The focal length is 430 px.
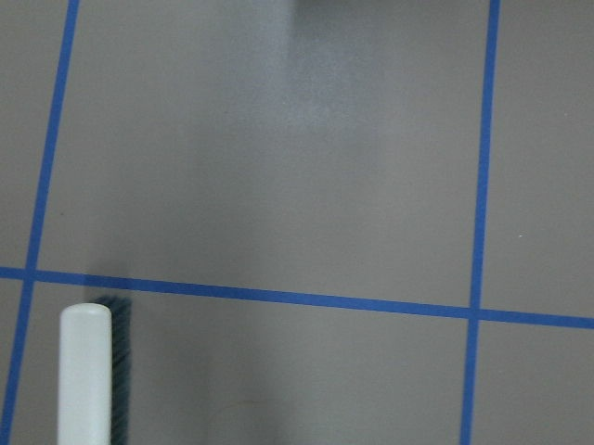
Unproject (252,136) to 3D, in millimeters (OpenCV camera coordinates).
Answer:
(-42, -78, 397)

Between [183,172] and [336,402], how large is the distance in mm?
250

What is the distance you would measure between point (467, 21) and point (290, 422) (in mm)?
410

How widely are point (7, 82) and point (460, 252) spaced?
17.49 inches

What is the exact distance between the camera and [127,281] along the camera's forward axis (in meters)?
0.384

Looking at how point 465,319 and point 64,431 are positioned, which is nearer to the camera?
point 64,431

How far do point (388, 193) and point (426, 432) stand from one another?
0.719 ft

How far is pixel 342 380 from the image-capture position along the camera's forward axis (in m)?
0.386

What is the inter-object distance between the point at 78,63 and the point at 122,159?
0.099 metres

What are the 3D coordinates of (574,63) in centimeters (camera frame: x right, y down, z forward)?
(26.9, -15.3, 41.5)

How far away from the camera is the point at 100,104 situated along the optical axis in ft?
1.288

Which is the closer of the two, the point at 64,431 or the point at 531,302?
the point at 64,431

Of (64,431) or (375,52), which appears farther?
(375,52)

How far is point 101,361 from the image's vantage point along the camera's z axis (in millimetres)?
344

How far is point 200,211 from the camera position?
39.0cm

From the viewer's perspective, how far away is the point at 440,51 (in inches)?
16.13

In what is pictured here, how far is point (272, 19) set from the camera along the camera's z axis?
405mm

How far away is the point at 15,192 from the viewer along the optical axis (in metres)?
0.384

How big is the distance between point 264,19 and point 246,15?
0.055ft

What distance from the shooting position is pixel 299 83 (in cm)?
40.2

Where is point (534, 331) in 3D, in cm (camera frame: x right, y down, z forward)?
(21.8, 10.2, 39.6)
